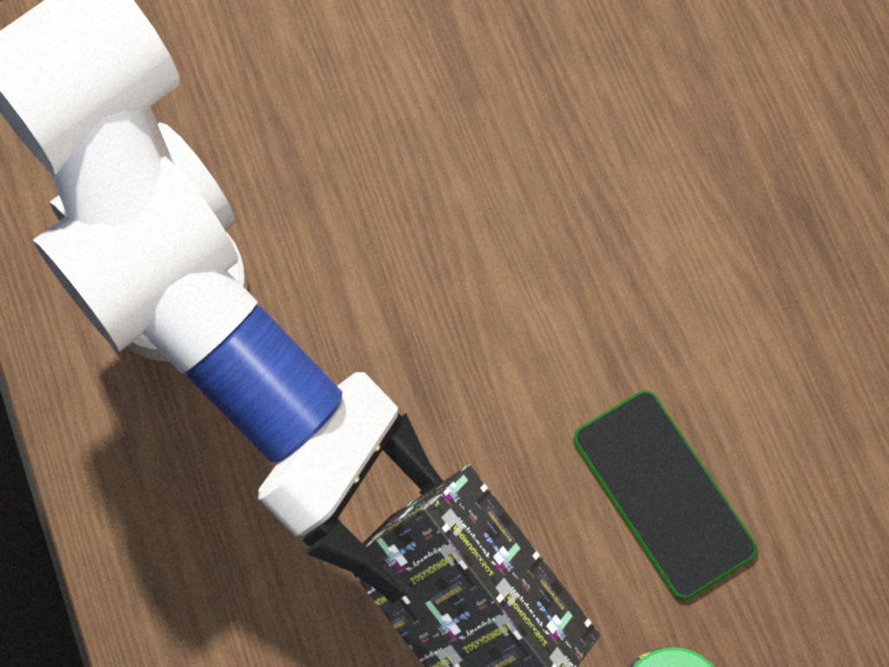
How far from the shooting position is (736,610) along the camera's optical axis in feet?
4.11

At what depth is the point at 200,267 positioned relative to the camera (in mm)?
1049

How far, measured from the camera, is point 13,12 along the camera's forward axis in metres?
1.40

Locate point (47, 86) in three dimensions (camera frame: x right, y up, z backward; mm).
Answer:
(-217, 135, -987)

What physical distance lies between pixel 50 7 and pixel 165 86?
7.6cm

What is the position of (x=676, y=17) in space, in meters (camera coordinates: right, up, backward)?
(0.180, 0.245, -1.401)

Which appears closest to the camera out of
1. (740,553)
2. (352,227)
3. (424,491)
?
(424,491)

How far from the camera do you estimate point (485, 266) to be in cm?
133.3

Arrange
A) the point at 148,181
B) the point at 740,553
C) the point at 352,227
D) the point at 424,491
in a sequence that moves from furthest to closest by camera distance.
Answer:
the point at 352,227 > the point at 740,553 > the point at 424,491 > the point at 148,181

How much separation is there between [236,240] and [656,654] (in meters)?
0.45

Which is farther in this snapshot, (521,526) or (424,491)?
(521,526)

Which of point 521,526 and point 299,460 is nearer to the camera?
point 299,460

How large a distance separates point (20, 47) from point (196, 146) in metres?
0.38

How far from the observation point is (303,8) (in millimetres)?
1402

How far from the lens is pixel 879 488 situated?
128.0 cm

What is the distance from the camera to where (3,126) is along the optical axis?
1.37m

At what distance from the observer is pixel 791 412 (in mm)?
1298

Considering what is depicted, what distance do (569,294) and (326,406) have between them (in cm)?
31.2

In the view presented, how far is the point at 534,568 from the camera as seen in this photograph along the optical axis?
111.0 cm

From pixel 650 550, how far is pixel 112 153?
1.573 ft

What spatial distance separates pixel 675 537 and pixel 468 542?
0.23 meters

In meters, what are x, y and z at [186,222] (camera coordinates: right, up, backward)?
(-0.148, 0.063, -1.036)
